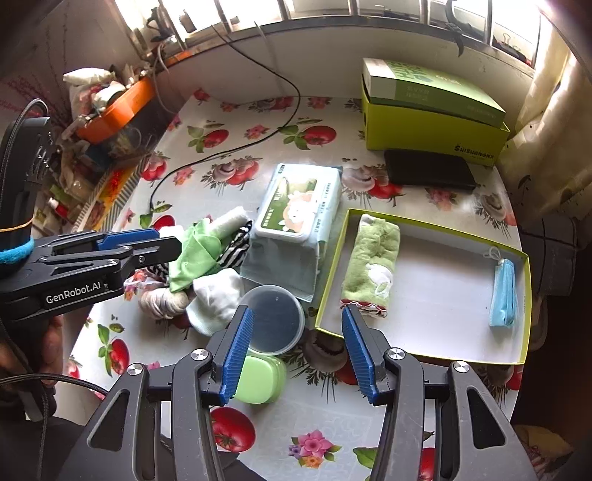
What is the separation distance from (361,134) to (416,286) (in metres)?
0.306

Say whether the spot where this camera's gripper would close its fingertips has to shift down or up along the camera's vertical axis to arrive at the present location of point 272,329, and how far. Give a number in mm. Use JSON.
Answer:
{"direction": "down", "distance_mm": 39}

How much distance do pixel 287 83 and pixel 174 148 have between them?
1.036 ft

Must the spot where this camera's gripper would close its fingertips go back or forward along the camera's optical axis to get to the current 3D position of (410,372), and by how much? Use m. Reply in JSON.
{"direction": "back", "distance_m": 0.065}

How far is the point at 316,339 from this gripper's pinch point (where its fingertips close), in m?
0.142

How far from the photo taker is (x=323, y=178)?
0.888 feet

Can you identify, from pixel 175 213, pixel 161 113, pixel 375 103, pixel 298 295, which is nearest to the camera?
pixel 298 295

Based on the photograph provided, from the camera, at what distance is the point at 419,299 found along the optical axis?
242mm

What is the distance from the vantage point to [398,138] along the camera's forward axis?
0.325 m

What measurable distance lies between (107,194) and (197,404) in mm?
749

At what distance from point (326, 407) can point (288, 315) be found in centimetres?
12.5

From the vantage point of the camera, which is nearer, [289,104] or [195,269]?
[195,269]

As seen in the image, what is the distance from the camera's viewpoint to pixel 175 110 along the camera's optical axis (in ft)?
1.698

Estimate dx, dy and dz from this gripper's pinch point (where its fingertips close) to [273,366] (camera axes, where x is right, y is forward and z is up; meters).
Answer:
(-0.022, 0.069, -0.074)

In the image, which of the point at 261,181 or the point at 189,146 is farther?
the point at 189,146

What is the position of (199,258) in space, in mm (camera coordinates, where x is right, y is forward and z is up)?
(-127, 284, -9)

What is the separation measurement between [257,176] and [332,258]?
0.208 metres

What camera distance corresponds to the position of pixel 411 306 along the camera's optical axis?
0.791 ft

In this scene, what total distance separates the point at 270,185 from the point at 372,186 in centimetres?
15.9

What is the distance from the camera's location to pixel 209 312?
0.254 meters

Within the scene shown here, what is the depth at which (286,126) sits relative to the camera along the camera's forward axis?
437 mm

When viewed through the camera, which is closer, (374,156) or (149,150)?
(374,156)

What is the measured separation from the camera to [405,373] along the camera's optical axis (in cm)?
6.4

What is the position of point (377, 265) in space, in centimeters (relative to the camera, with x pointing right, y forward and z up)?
(9.1, 24.1, -1.5)

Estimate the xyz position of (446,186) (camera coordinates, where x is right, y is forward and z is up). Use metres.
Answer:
(0.245, 0.302, 0.106)

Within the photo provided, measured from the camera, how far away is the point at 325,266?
0.269 meters

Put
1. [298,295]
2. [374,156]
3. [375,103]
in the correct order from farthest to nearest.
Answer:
1. [374,156]
2. [375,103]
3. [298,295]
